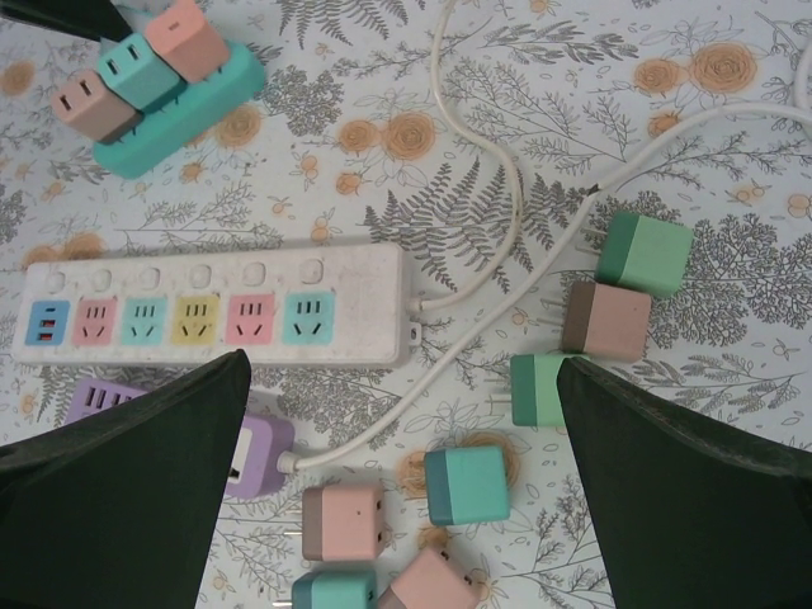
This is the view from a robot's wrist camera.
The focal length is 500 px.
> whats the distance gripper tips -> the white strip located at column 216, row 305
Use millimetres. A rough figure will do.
230 millimetres.
